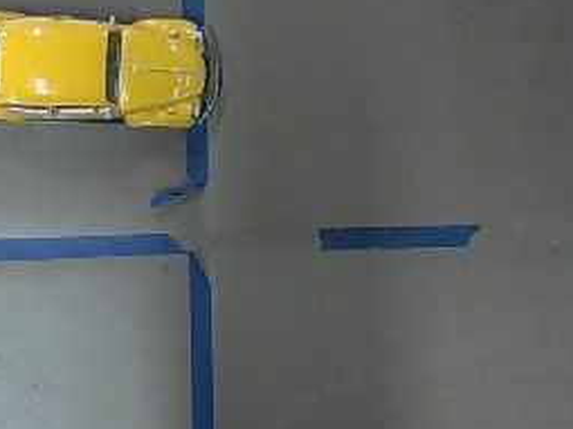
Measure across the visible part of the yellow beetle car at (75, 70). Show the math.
True size ≈ 4.3 cm
Edges: (74, 119), (78, 18)
Size in the image = √((78 - 74)² + (119 - 18)²) = 101 px
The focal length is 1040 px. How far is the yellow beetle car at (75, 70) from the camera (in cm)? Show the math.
Distance = focal length × true size / size in the image = 1040 × 4.3 / 101 = 44.3 cm
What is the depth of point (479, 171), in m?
0.484
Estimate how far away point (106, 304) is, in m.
0.489
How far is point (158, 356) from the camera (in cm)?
49.0
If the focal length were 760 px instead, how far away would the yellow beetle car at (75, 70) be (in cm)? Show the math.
Distance = focal length × true size / size in the image = 760 × 4.3 / 101 = 32.4 cm
